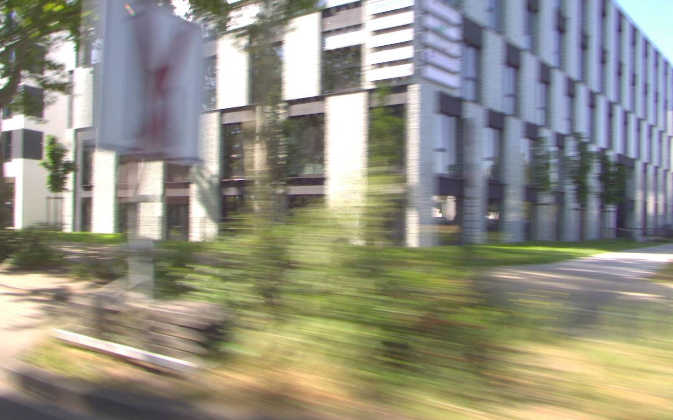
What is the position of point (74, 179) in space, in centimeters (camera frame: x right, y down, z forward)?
(-1693, -191, 2672)

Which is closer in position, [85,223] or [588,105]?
[85,223]

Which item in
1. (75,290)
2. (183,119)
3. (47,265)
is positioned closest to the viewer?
(183,119)

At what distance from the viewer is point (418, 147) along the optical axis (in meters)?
16.9

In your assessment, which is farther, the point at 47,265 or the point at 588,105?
the point at 588,105

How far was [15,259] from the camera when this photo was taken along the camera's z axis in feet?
31.5

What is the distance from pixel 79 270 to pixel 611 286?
10.5 metres

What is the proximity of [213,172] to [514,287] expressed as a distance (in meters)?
17.1

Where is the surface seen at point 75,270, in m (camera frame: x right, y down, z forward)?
(-5.44, 1.20, 8.64)

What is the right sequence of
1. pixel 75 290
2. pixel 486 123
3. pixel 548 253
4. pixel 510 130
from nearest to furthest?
pixel 75 290 < pixel 548 253 < pixel 486 123 < pixel 510 130

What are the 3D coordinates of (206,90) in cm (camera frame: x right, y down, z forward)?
(-148, -131, 472)

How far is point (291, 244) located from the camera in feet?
16.6

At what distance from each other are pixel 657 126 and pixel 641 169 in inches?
330

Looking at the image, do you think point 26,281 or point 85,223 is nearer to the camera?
point 26,281

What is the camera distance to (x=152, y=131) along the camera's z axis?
166 inches

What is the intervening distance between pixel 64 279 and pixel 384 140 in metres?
9.38

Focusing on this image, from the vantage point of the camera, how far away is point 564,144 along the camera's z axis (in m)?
27.1

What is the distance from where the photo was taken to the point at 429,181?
17.4 m

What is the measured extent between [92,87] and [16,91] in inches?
411

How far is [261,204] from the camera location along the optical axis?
582 cm

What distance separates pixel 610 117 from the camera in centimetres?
3425

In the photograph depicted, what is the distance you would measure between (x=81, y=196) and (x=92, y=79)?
26692 millimetres

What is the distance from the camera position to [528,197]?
23706 millimetres
